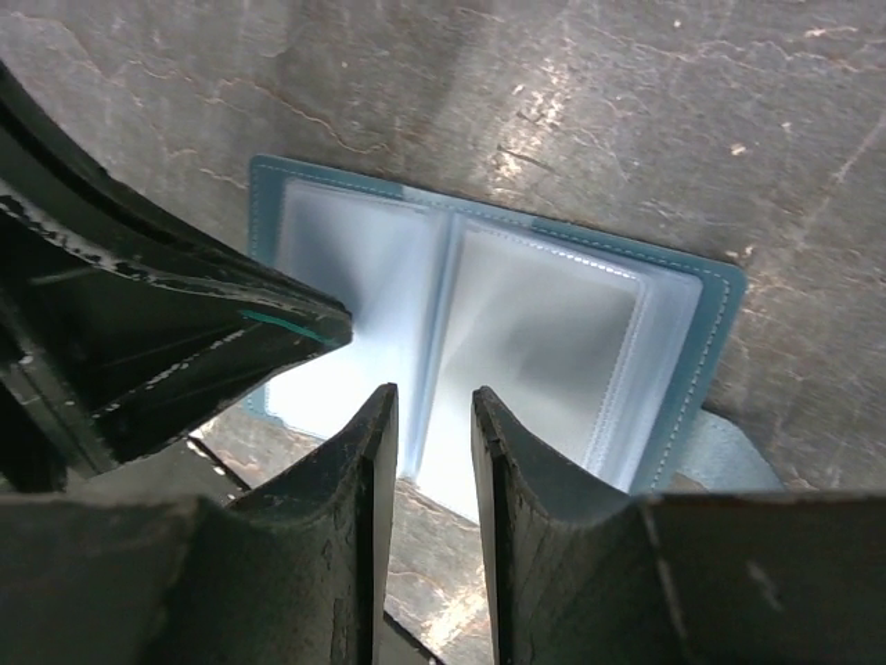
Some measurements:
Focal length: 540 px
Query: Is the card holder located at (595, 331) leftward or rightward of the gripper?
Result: right
